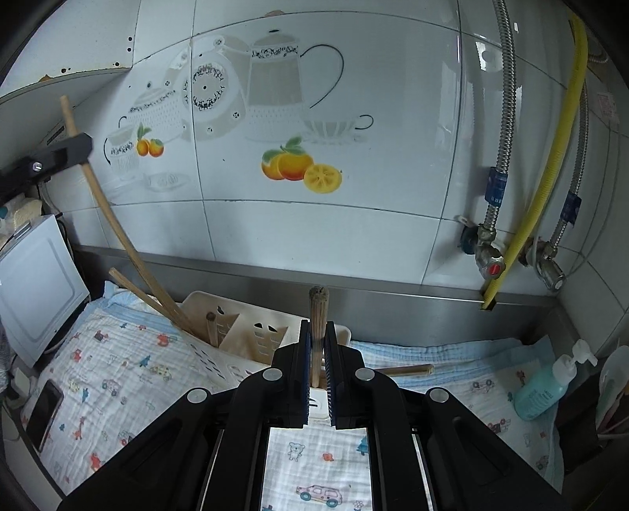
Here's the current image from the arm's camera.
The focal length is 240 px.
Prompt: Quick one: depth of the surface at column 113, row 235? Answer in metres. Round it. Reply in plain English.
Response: Looks like 0.40 metres.

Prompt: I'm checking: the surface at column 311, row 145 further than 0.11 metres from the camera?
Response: Yes.

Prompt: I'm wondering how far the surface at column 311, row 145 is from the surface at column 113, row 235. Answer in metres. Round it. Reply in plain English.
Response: About 0.47 metres.

